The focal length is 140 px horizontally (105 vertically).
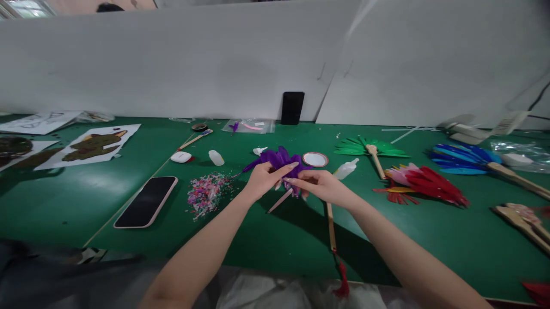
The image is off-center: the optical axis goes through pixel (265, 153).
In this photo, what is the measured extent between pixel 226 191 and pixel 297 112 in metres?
0.461

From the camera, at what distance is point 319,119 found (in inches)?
22.80

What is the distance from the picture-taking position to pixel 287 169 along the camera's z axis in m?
0.251

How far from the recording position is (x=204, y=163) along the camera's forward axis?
42.0 cm

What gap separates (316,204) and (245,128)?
1.411ft

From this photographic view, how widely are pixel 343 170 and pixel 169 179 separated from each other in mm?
448

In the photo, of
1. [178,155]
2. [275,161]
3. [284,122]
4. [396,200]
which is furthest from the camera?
[284,122]

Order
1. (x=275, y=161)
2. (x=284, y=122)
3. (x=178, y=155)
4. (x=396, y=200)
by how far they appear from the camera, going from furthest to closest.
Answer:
(x=284, y=122) → (x=178, y=155) → (x=396, y=200) → (x=275, y=161)

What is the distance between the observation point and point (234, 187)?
1.154 feet

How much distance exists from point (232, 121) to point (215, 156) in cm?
30.6

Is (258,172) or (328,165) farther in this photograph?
(328,165)

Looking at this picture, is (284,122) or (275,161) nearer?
(275,161)

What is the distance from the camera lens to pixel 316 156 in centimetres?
41.6

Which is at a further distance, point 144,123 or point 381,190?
point 144,123

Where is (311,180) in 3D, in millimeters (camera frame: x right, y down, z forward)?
(87, 67, 256)

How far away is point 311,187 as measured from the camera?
0.230m

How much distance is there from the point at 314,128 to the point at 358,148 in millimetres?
194

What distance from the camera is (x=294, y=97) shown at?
500 millimetres

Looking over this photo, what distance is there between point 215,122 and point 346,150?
0.560m

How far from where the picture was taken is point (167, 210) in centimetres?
31.1

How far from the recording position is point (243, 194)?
24.3 cm

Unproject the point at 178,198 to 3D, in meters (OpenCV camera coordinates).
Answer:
(-0.214, 0.147, 0.333)

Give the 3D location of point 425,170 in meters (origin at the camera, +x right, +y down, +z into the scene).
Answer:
(0.382, 0.054, 0.324)
